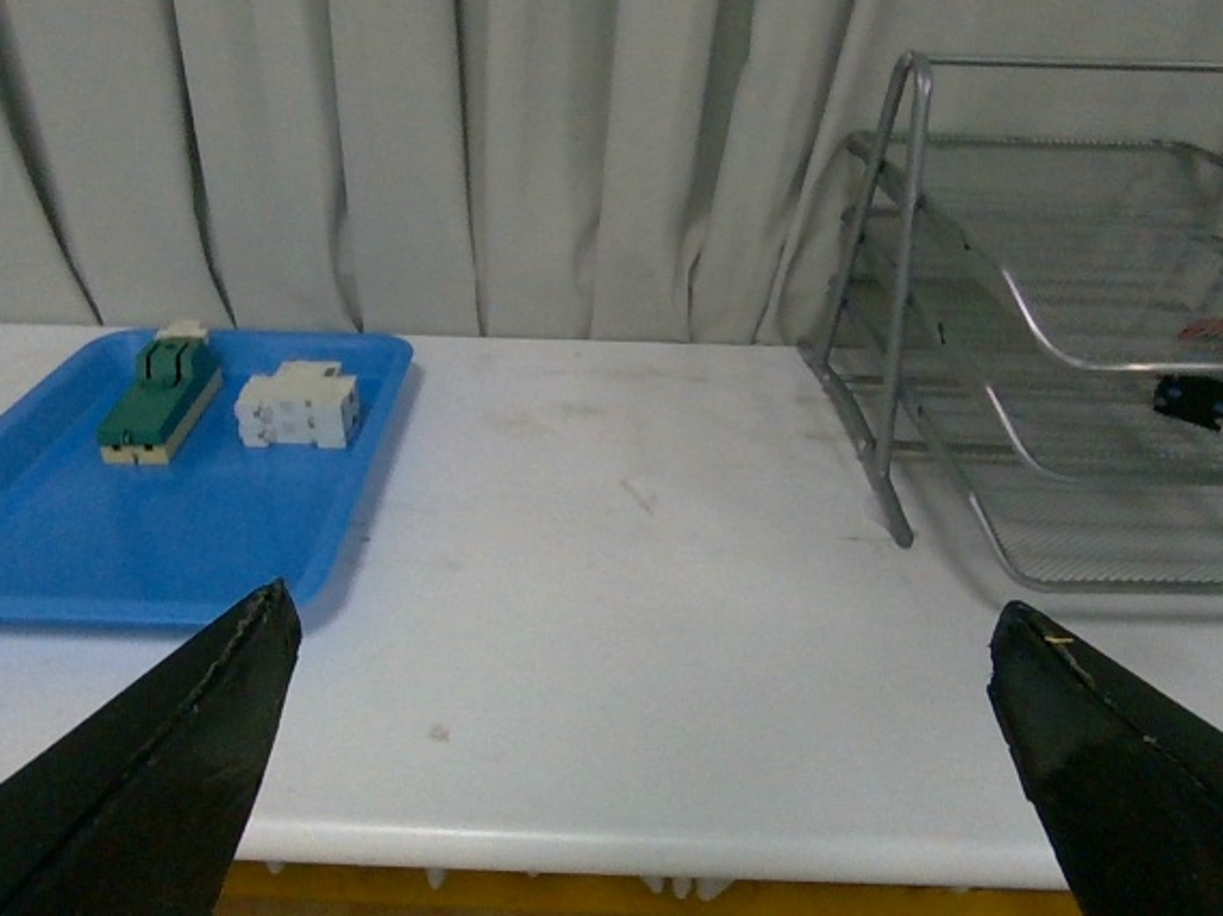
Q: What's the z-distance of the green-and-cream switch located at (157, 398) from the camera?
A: Somewhere near 60.9 cm.
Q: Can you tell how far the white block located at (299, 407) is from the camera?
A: Its depth is about 60.0 cm.
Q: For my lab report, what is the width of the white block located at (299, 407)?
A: Maybe 8.3 cm.
